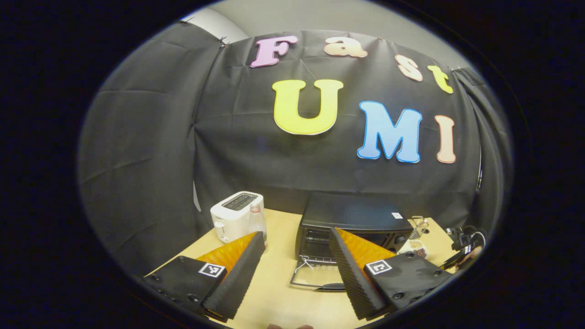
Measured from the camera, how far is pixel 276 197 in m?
0.784

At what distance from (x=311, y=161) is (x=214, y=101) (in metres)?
0.714

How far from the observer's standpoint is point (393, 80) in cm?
51.6

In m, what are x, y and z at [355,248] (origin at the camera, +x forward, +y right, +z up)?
(0.095, 0.052, -0.076)

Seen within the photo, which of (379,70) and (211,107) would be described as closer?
(379,70)

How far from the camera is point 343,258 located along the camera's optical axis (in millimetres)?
87

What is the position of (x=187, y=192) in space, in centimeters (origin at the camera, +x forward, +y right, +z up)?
(71.0, -64.1, -17.0)

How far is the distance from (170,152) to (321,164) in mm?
804

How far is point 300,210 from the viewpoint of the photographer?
0.778 m

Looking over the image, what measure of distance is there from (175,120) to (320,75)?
2.708 ft

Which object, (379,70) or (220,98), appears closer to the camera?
(379,70)

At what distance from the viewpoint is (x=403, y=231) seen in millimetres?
297

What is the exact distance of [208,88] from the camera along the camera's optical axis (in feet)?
2.291

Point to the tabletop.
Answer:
(273, 292)

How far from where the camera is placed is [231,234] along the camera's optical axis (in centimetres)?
44.1

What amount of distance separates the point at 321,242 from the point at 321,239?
1.7 cm

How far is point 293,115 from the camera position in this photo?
662 mm

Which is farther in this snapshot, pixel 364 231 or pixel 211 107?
pixel 211 107
